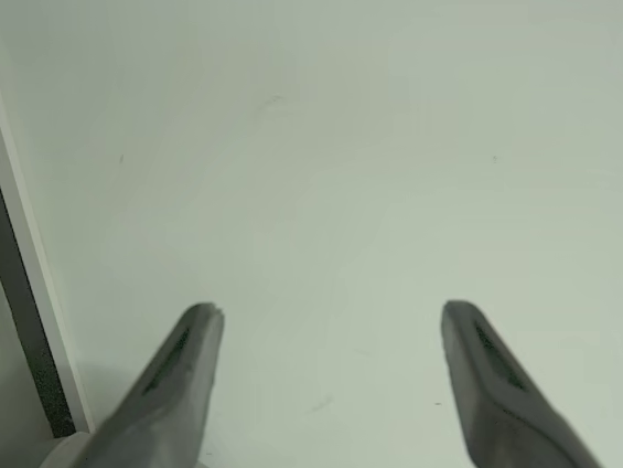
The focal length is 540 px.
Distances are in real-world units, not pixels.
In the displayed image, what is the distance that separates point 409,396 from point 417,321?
4.98 inches

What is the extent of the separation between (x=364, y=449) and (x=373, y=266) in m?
0.32

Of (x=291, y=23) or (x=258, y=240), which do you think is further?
(x=258, y=240)

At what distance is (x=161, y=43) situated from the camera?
0.56 metres

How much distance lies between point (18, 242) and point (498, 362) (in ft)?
2.32

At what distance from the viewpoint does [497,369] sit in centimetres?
8.4

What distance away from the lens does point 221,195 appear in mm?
624

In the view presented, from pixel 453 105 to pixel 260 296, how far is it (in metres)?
0.32

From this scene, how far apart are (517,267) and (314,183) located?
25.5 centimetres

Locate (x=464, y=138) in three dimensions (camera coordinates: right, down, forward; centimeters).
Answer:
(15.9, -9.8, 56.5)

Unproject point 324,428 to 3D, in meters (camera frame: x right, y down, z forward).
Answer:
(0.020, 0.286, 0.771)

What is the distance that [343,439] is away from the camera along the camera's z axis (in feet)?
2.55

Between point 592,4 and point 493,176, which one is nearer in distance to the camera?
point 592,4

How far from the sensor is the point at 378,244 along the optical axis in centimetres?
62.9

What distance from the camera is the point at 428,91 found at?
0.55m

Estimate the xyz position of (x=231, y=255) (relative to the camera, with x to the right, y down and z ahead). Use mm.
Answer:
(-98, 27, 658)

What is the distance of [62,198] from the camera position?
25.58 inches

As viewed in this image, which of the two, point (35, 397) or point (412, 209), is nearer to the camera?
point (412, 209)

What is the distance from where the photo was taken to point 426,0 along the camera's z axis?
51.3 cm

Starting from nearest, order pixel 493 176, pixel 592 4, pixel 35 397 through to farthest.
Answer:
pixel 592 4
pixel 493 176
pixel 35 397

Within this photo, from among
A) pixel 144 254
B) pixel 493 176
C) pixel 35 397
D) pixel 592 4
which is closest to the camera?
pixel 592 4

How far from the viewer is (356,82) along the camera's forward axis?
551 mm

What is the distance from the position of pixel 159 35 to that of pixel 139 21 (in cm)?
2.3
